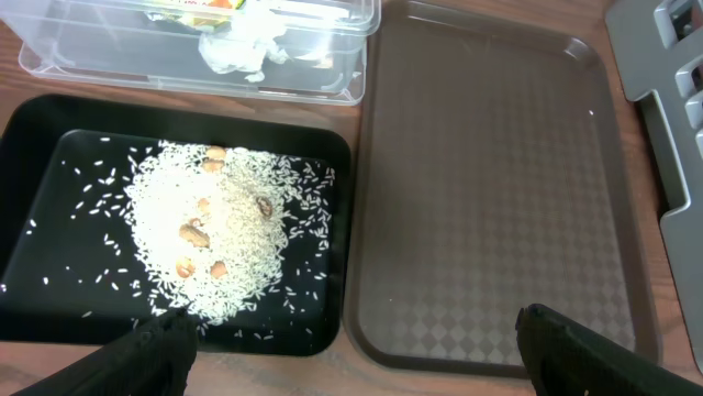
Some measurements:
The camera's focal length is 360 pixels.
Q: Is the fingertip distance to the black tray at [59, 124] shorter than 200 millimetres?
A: No
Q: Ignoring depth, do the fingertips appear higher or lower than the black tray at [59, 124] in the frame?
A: Lower
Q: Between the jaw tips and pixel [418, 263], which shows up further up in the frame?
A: Pixel [418, 263]
